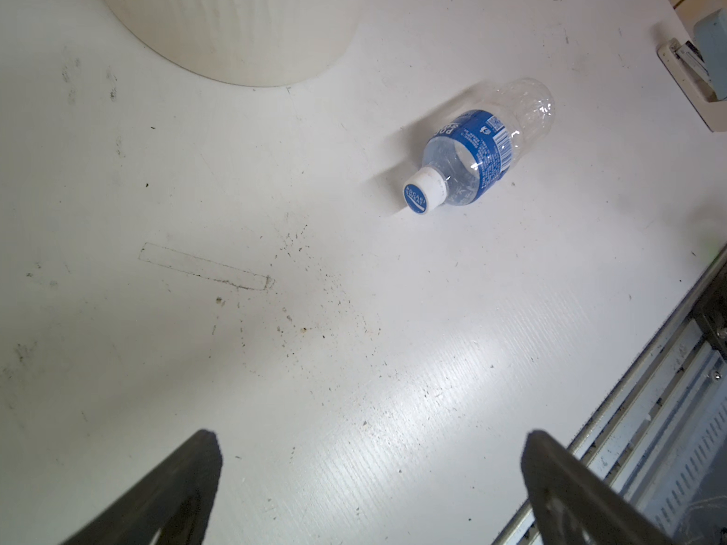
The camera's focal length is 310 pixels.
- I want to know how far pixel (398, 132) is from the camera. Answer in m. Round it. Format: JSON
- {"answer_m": 0.30}
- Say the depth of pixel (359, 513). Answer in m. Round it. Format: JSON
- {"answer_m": 0.23}
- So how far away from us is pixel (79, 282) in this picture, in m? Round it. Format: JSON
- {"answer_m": 0.21}
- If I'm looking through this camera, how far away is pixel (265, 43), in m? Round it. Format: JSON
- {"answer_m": 0.22}
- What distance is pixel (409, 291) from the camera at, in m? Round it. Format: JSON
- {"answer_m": 0.27}
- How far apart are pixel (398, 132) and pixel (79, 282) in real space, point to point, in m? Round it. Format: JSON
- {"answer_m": 0.27}
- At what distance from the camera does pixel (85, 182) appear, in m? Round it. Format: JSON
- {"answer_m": 0.22}
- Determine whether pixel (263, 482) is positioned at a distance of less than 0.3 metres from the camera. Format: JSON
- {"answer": true}
